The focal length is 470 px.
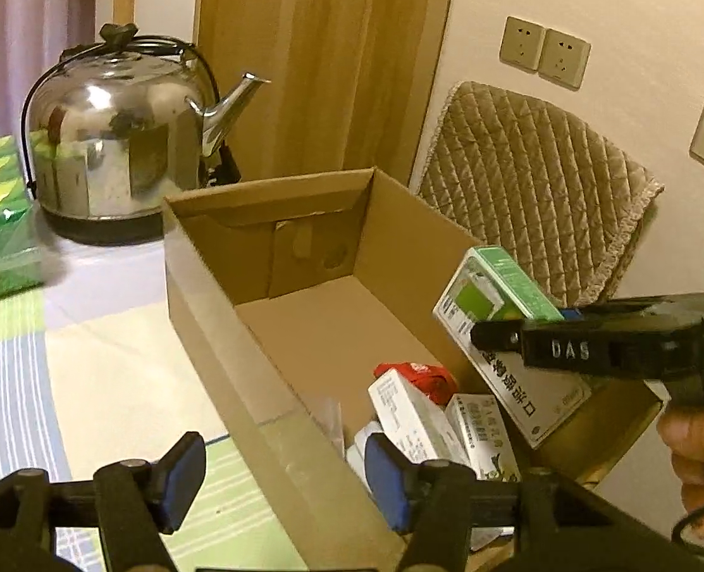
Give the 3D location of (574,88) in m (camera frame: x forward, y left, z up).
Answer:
(0.672, -0.374, 0.327)

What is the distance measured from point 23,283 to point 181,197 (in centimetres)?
20.9

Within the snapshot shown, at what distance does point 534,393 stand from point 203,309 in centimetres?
20.9

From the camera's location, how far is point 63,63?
1.412 feet

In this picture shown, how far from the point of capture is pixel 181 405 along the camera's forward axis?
33.9cm

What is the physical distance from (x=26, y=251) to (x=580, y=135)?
73.9 centimetres

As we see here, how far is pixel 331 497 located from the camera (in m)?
0.197

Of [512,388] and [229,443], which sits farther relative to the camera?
[229,443]

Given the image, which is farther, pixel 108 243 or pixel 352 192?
pixel 108 243

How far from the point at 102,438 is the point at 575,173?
70.1 cm

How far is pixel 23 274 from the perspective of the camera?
1.256ft

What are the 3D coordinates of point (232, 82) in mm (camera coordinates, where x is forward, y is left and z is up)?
(636, 166, 303)

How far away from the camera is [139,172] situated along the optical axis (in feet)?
1.566

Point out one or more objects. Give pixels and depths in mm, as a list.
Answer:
- cream wall (611, 2): 564 mm
- pastel checked cloth (56, 369): 334 mm

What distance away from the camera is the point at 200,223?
36.9cm

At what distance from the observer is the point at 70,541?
22.7 centimetres

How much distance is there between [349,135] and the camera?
838 millimetres

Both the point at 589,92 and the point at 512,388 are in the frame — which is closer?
the point at 512,388
